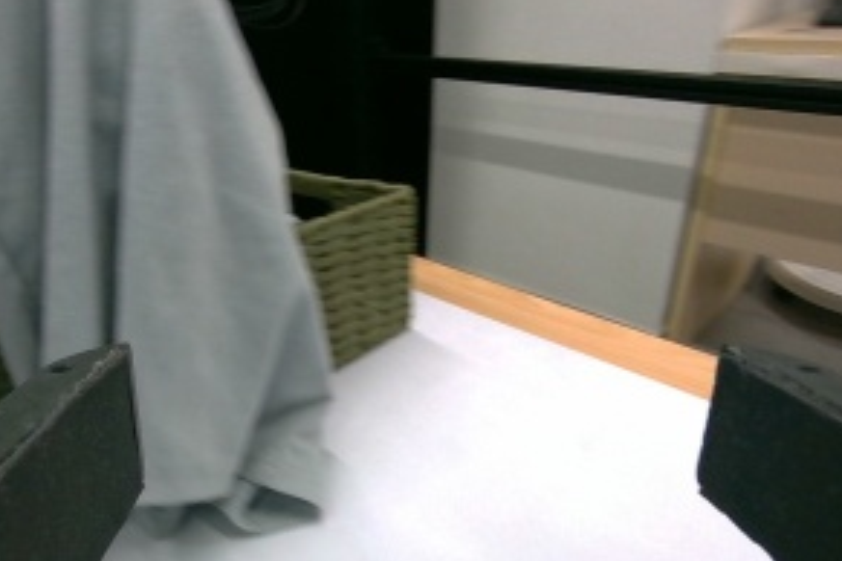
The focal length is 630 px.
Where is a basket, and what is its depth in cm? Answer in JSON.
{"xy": [354, 212], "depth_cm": 42.9}
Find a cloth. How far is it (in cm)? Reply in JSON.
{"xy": [56, 105], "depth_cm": 26.4}
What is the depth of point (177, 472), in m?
0.294
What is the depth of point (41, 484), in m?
0.069
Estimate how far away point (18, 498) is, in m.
0.065
